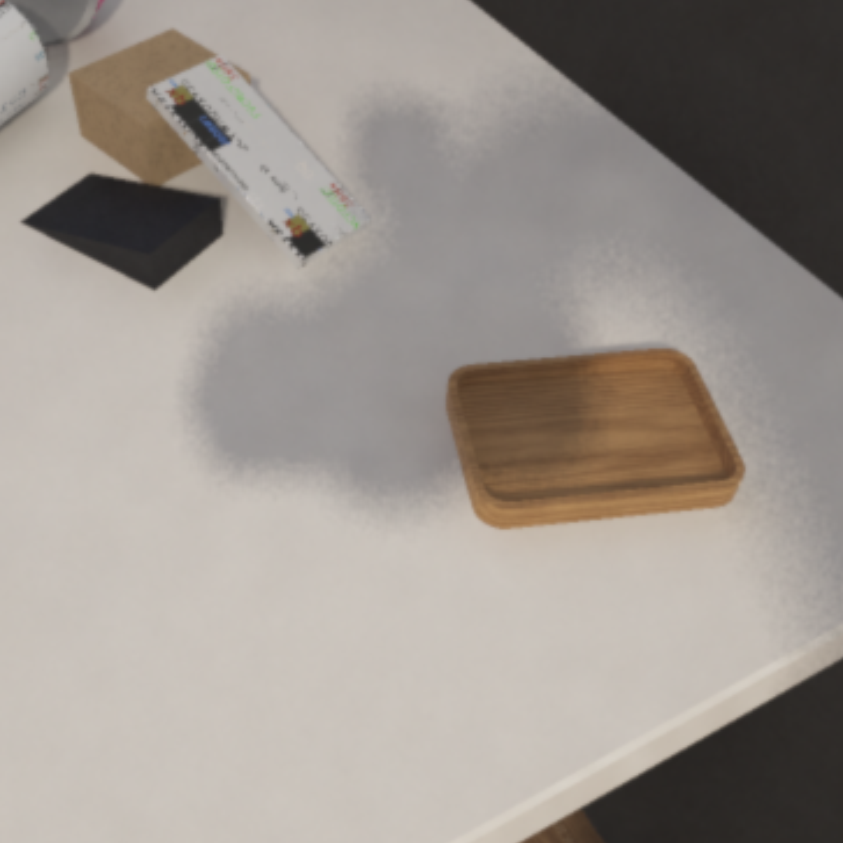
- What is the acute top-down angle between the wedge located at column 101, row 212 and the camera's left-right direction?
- about 32°
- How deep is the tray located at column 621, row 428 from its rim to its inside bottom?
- about 0.8 cm
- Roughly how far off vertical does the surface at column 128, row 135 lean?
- about 0°
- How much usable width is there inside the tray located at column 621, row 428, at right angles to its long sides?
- about 6.0 cm
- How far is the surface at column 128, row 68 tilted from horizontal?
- about 0°
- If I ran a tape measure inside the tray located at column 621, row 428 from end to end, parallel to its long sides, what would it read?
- about 8.6 cm
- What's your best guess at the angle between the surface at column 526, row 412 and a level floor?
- about 0°
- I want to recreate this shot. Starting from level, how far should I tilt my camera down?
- about 48°
